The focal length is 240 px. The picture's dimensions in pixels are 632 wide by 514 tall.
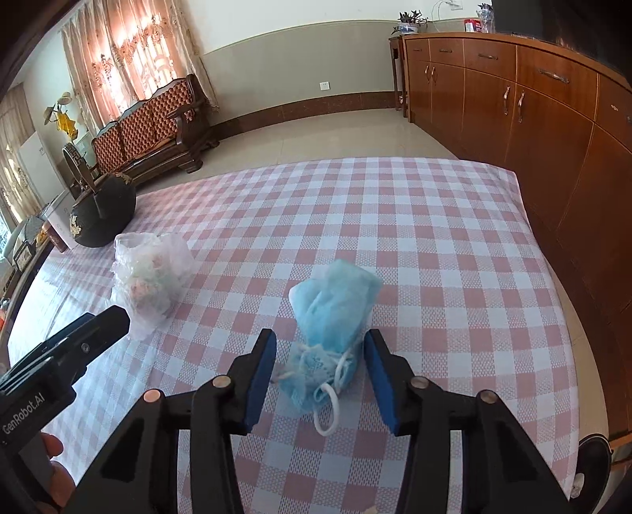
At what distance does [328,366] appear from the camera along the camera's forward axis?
101 millimetres

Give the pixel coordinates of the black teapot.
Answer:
[104,216]

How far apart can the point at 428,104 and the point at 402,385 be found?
175.2 cm

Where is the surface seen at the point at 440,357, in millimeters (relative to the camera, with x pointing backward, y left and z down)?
(-111, -64, 45)

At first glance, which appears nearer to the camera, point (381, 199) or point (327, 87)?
point (381, 199)

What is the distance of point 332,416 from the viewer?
0.339 ft

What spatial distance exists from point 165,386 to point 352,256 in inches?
6.29

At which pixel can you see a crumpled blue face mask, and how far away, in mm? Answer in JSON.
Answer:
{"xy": [332, 316], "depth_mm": 103}

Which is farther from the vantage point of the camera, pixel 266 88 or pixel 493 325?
pixel 266 88

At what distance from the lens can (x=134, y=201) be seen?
0.313 metres

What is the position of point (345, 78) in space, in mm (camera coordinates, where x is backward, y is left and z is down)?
(-1713, -248, -1801)

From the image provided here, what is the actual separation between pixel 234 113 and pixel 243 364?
8.458ft

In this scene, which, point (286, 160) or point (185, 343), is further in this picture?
point (286, 160)

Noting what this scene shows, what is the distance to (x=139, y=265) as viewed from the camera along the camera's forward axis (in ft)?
0.465

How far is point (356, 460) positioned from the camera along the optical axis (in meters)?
0.087

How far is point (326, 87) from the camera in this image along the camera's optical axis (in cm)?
179.5

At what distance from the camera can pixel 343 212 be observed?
0.663 feet

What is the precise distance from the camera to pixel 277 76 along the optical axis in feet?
5.488

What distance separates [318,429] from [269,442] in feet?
0.087
